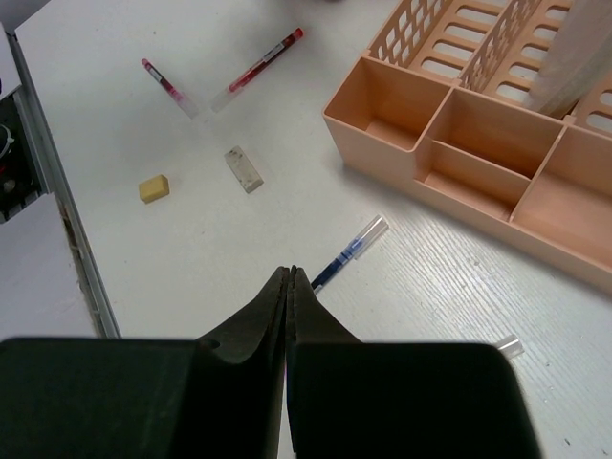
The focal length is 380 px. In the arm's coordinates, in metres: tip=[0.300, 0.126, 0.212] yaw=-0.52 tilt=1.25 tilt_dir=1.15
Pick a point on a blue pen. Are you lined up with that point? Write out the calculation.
Blue pen: pixel (373, 231)
Where the gripper would land if it went straight down: (361, 328)
Offset right in the image ≈ 0.016 m
Offset up in the image ≈ 0.087 m
Image right, in the arm's axes = (cos(yaw), sin(yaw)) = (cos(-0.52), sin(-0.52)) = (0.868, -0.497)
Image up, in the arm's axes = (-sin(yaw), cos(yaw)) = (0.497, 0.868)
Move = offset right × image right + offset up × image up = 0.016 × (0.868, -0.497) + 0.087 × (0.497, 0.868) = (0.057, 0.068) m
Goal = tip + move = (0.300, 0.126) + (0.057, 0.068) = (0.357, 0.194) m
Length of the move = √(0.057² + 0.068²) = 0.089 m
Lined up (within 0.02 m)? 0.089 ≥ 0.02, so no
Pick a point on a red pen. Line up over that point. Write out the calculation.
Red pen: pixel (273, 54)
Where the gripper would land if it went straight down: (361, 328)
Offset right in the image ≈ -0.090 m
Offset up in the image ≈ 0.323 m
Image right, in the arm's axes = (cos(yaw), sin(yaw)) = (cos(-0.52), sin(-0.52)) = (0.868, -0.497)
Image up, in the arm's axes = (-sin(yaw), cos(yaw)) = (0.497, 0.868)
Move = offset right × image right + offset up × image up = -0.090 × (0.868, -0.497) + 0.323 × (0.497, 0.868) = (0.082, 0.325) m
Goal = tip + move = (0.300, 0.126) + (0.082, 0.325) = (0.382, 0.451) m
Length of the move = √(0.082² + 0.325²) = 0.335 m
Lined up before the move (within 0.02 m)? 0.335 ≥ 0.02, so no
